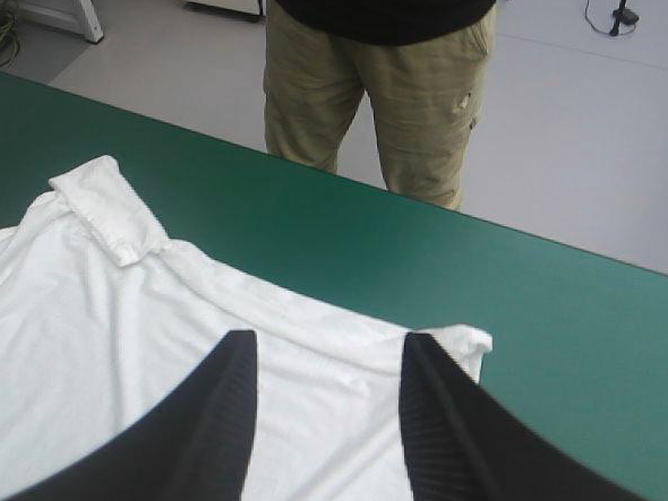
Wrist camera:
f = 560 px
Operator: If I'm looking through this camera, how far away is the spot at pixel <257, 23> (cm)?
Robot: 234
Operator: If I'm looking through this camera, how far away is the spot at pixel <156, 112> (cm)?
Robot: 202
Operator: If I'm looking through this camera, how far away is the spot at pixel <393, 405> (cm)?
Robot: 53
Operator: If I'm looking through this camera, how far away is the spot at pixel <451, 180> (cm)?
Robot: 103
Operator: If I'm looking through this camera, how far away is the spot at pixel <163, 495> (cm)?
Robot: 6
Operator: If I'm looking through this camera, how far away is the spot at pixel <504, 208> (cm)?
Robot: 162
